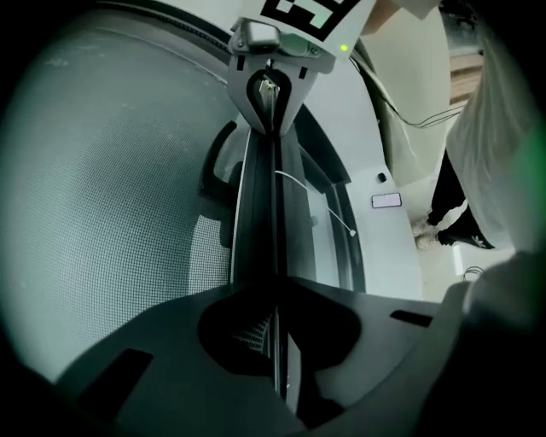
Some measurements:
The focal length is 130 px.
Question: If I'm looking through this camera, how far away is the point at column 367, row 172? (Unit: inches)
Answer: Depth: 28.4 inches.

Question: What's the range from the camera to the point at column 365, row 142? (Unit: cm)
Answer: Roughly 54.1 centimeters from the viewpoint.

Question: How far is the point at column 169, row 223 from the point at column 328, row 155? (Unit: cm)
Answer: My estimate is 70.1 centimeters.

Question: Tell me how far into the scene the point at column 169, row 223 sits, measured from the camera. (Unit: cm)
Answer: 11.1 centimeters, roughly.

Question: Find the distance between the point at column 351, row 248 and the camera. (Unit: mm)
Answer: About 646 millimeters from the camera.

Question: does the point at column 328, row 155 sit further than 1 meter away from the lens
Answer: no

